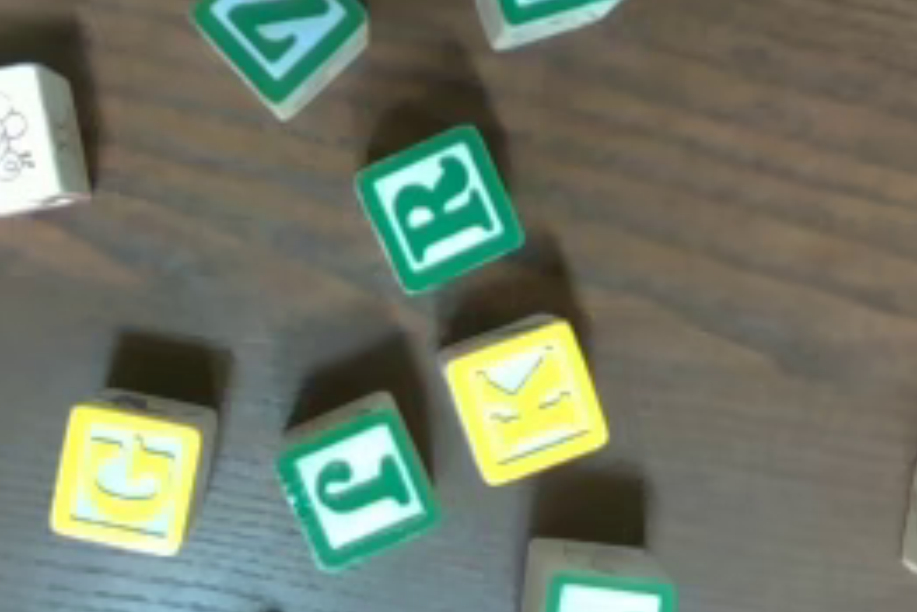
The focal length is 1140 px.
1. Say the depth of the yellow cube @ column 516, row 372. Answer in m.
0.256
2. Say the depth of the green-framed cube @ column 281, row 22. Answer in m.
0.252
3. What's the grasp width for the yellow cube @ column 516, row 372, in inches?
1.2
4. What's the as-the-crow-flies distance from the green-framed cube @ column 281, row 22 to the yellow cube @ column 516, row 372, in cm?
9.4
